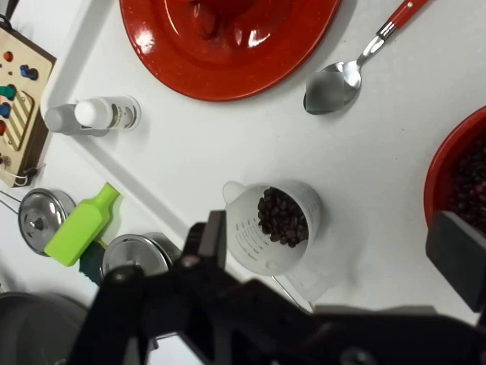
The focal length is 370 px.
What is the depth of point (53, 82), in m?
0.48
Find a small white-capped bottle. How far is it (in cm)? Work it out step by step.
Pixel: (121, 112)
Edges: (74, 113), (140, 113)
Apparent span = 140 - 74 = 66 px
Real span ≈ 7.8 cm
Depth = focal length * real span / apparent span = 370 * 7.8 / 66 = 43.7 cm
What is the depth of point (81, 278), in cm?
55.0
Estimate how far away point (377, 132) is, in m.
0.36
